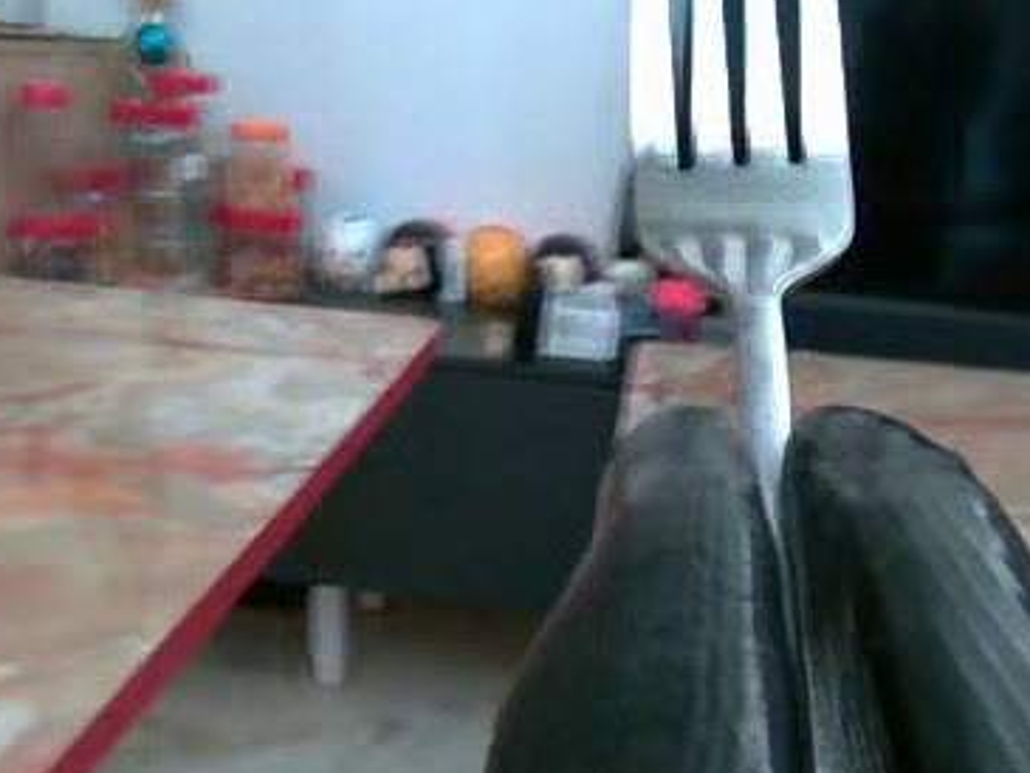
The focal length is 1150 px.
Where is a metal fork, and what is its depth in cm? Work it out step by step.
Position in the image: (752, 224)
Endpoints: (635, 202), (851, 185)
Apparent size = √((851 - 635)² + (202 - 185)²) = 217 px
Physical size ≈ 2.3 cm
Depth = focal length · physical size / apparent size = 1150 · 2.3 / 217 = 12.2 cm
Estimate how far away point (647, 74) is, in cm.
12.7
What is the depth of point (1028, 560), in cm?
7.3
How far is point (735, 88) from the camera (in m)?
0.124
